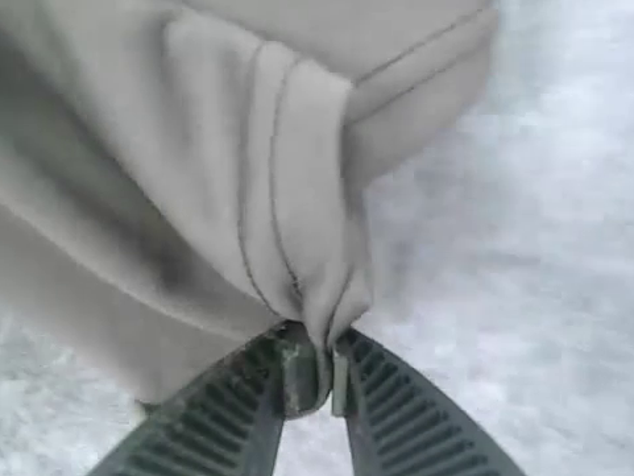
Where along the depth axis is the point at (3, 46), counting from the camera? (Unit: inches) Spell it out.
Seven inches.

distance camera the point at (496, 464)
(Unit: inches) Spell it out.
Three inches.

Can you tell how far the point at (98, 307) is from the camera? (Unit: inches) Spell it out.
Eight inches.

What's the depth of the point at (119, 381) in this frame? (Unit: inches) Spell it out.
Eight inches.

